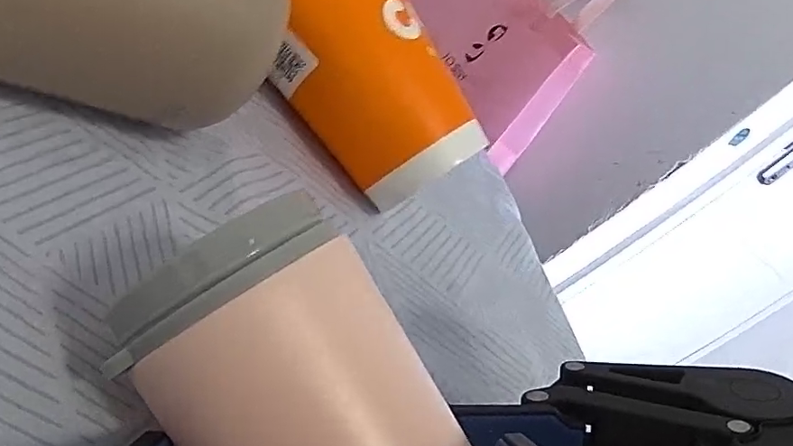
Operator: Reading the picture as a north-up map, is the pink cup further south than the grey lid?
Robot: yes
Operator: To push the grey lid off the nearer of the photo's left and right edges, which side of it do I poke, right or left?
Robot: right
